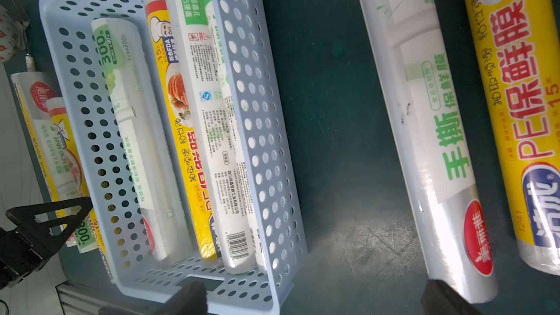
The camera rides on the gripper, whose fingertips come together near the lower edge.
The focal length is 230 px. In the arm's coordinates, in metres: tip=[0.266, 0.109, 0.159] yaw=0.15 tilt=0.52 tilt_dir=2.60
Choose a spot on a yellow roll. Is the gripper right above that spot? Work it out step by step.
Yellow roll: at (531, 125)
Going straight down, the gripper lands at: (377, 198)
Error right in the picture ~ 0.098 m
Error up in the picture ~ 0.067 m
Picture right, in the arm's axes = (cos(yaw), sin(yaw)) = (cos(0.15), sin(0.15)) = (0.989, 0.149)
Picture up, in the arm's axes = (-sin(yaw), cos(yaw)) = (-0.149, 0.989)
Move = error right * picture right + error up * picture up = 0.098 * (0.989, 0.149) + 0.067 * (-0.149, 0.989) = (0.087, 0.081) m
New position = tip + move = (0.266, 0.109) + (0.087, 0.081) = (0.353, 0.190) m
Distance to move = sqrt(0.087**2 + 0.081**2) = 0.119 m
Lined up (within 0.02 m)? 0.119 >= 0.02, so no
